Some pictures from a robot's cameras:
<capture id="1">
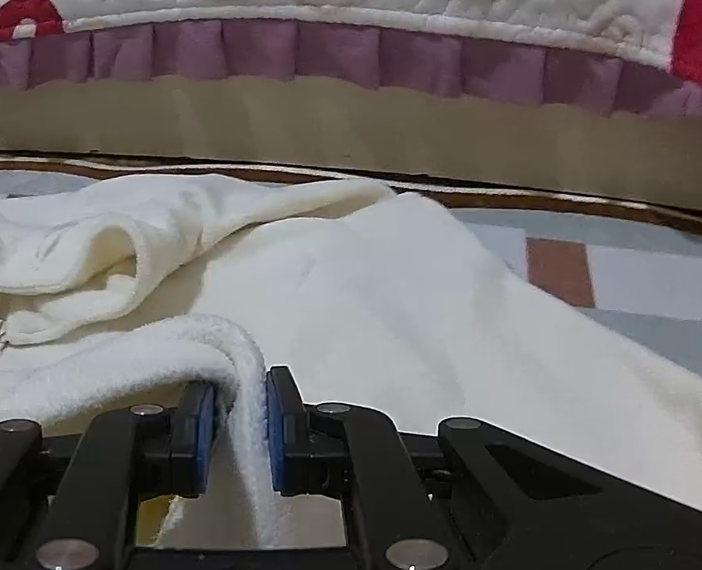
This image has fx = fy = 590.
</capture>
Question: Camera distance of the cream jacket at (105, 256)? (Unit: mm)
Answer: Looks like 324 millimeters.

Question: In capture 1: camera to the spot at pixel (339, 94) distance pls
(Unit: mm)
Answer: About 435 millimeters.

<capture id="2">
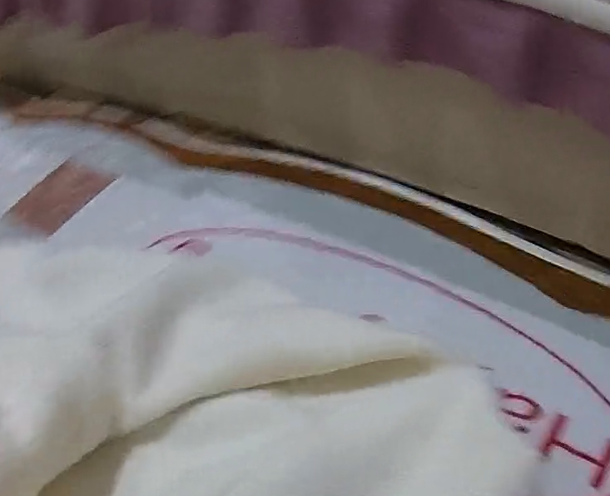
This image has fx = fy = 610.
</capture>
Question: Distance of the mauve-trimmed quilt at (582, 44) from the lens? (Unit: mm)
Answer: Depth: 216 millimeters.

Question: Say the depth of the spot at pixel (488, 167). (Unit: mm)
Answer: Its depth is about 291 millimeters.

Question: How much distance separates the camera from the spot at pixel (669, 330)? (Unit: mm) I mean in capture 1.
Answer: The spot at pixel (669, 330) sits about 347 millimeters away.

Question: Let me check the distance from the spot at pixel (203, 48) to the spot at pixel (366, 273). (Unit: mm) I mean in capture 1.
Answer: Around 223 millimeters, point to point.

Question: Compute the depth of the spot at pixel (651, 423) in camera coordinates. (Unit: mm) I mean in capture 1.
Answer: Somewhere near 287 millimeters.

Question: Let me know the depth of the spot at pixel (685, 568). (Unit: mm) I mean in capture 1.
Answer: It's roughly 55 millimeters from the lens.

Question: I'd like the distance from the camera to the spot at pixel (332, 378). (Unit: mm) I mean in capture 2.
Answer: 244 millimeters or so.

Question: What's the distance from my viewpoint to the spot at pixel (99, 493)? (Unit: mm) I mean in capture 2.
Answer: 236 millimeters or so.

